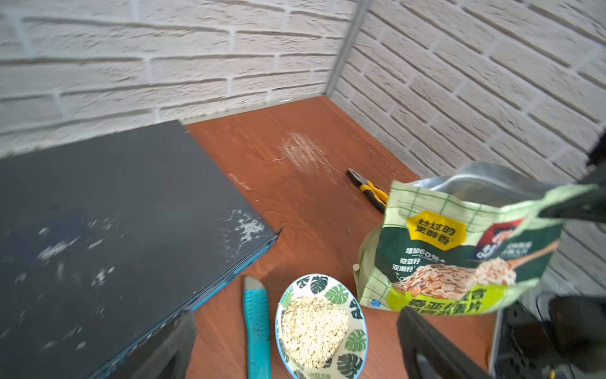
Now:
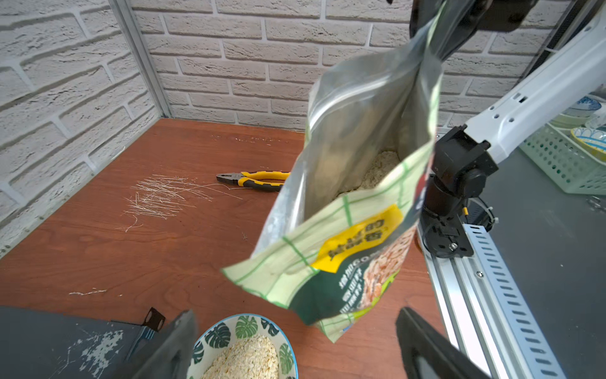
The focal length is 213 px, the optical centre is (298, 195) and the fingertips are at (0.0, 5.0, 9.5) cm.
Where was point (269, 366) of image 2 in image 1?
[337, 334]
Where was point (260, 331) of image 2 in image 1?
[345, 306]
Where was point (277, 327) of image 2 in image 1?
[362, 315]
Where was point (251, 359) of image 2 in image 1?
[332, 318]
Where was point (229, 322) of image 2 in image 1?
[330, 281]
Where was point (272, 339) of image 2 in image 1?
[351, 319]
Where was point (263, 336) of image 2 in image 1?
[344, 311]
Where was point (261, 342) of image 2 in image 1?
[341, 313]
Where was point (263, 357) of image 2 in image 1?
[337, 324]
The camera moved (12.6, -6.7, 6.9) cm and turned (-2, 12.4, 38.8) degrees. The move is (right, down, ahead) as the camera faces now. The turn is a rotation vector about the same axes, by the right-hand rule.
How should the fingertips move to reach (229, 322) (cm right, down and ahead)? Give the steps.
In image 1: (330, 281)
Lens distortion: small
With the camera's turn undone = (330, 281) rotated by (2, -12.4, -38.8) degrees = (329, 248)
Shift in x = 329 - 229 = 100 px
Pixels from centre = 329 - 298 = 31 px
Depth = (focal length · move right - pixels from centre · move ahead) / shift = (213 · 12.6 - 31 · 6.9) / 100 = (2683.8 - 213.9) / 100 = 2469.9 / 100 = 24.7 cm
Right of the camera ≈ -8.0 cm
Down from the camera ≈ 13.8 cm
From the fingertips = (right, down, depth) - fingertips = (-8.0, 13.8, 24.7) - (0.0, 5.0, 9.5) = (-8.0, 8.8, 15.2) cm
If I closed now, would that point be between the fingertips? no
